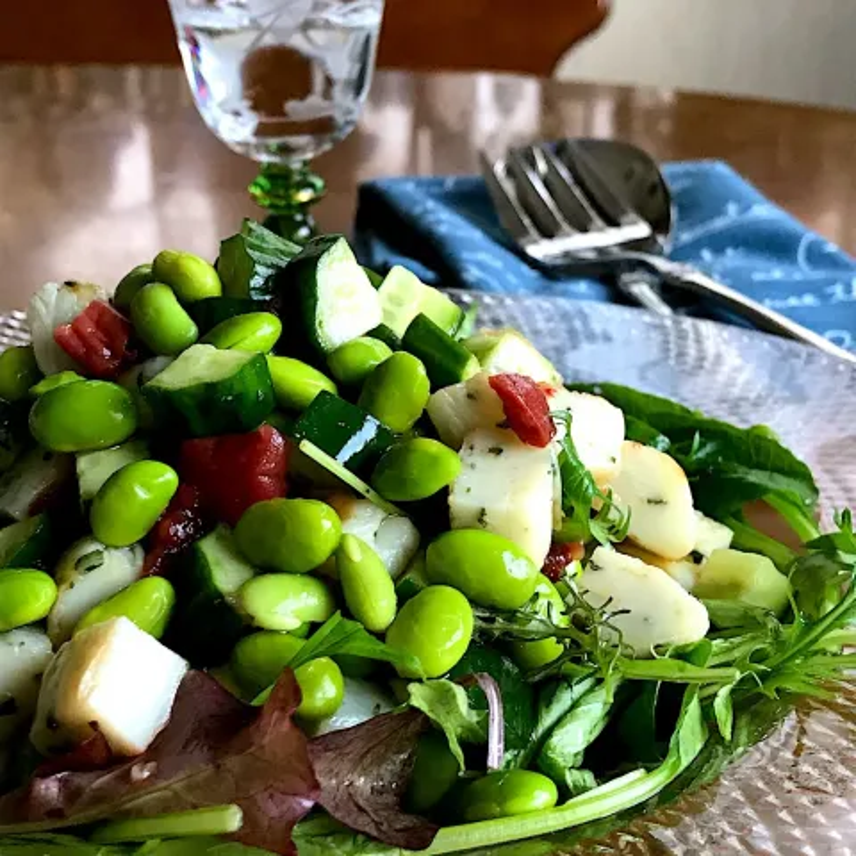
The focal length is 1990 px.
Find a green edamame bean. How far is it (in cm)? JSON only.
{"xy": [482, 567], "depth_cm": 26.6}
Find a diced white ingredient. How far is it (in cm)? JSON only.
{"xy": [107, 689], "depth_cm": 24.2}
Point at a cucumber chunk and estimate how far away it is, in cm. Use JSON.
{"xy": [211, 600], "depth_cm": 25.9}
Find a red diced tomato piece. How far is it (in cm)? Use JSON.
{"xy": [236, 469], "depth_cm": 27.1}
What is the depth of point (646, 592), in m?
0.279
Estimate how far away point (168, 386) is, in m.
0.272
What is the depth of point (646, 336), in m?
0.398
